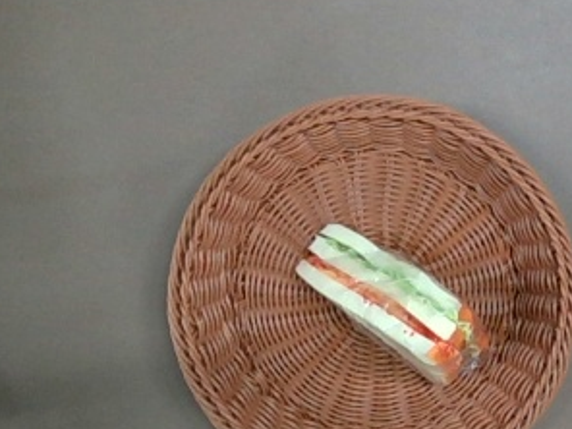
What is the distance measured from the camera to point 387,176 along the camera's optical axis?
1.857 feet

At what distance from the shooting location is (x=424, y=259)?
56.6 cm

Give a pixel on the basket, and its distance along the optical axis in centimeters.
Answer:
[246, 370], 57.9 centimeters

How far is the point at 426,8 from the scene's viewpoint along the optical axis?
1.860 feet

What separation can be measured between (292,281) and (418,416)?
0.474 ft

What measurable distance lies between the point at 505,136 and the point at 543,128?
0.030m

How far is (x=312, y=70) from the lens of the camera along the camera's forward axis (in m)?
0.579

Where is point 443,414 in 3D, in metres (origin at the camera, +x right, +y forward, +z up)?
(0.124, 0.573, -0.158)

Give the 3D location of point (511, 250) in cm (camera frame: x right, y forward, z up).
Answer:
(17.2, 55.8, -2.7)

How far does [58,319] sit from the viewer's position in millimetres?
612

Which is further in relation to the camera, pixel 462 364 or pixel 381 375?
pixel 381 375

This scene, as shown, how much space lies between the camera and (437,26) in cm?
56.7

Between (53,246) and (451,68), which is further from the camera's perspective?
(53,246)

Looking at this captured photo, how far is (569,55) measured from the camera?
55.7 centimetres

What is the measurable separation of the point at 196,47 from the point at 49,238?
18.7 centimetres

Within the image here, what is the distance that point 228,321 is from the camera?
0.577 metres

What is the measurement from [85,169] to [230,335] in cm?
16.9
